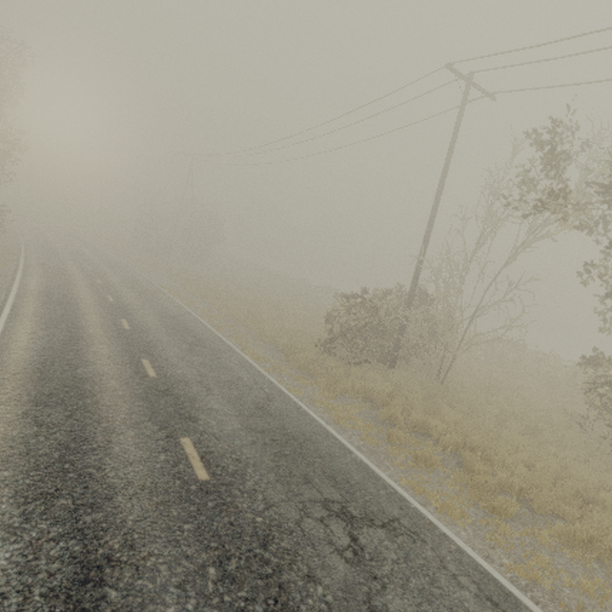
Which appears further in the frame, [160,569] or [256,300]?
[256,300]

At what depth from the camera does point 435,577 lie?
6.28m

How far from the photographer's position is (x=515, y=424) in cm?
1371

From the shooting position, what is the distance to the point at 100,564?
5.35 meters

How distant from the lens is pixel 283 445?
939cm

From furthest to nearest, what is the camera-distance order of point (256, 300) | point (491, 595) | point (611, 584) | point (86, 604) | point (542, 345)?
point (542, 345) > point (256, 300) > point (611, 584) > point (491, 595) > point (86, 604)

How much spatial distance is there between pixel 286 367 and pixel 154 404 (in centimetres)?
657

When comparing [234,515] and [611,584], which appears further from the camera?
[611,584]

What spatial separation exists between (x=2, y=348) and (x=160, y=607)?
9.68 metres

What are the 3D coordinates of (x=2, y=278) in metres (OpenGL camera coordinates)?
(-14.21, 1.27, -21.88)

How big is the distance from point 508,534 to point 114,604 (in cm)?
650

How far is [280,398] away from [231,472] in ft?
15.0

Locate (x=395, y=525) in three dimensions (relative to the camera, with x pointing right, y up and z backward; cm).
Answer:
(145, -352, -736)

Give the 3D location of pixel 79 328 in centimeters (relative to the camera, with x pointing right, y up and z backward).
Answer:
(-728, -74, -1499)

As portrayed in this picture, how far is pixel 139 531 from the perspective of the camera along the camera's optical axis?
19.7 ft

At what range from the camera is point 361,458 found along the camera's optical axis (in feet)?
31.9

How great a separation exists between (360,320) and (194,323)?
279 inches

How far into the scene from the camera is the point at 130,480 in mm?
7100

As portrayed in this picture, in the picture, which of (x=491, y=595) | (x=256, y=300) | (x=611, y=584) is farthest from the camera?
(x=256, y=300)

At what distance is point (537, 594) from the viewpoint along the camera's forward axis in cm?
665

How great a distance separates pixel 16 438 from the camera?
25.5ft

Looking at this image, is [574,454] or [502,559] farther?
[574,454]
